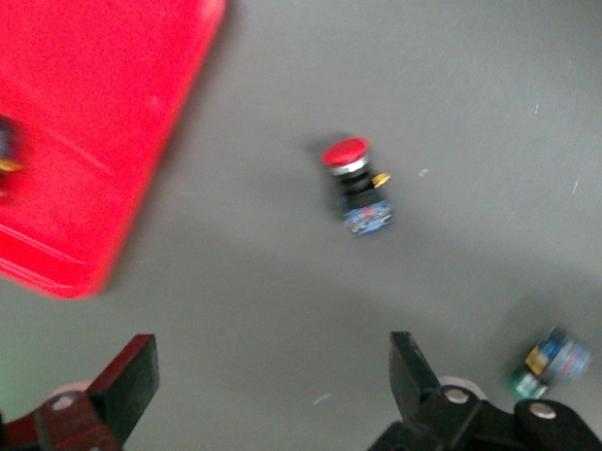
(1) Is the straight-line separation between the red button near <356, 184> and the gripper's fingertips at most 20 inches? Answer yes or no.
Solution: Yes.
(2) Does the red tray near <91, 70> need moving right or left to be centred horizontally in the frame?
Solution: Right.
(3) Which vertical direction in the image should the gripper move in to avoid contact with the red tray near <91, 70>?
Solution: Down.
